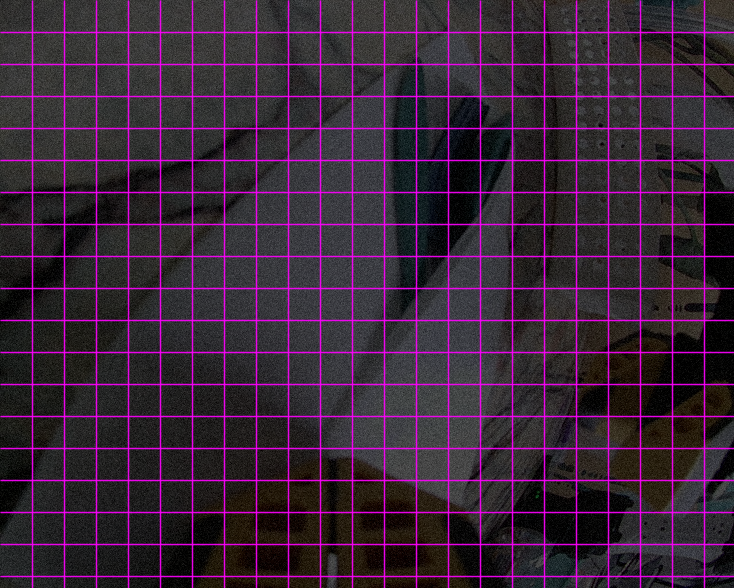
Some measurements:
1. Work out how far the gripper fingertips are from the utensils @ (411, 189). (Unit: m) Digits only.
0.075
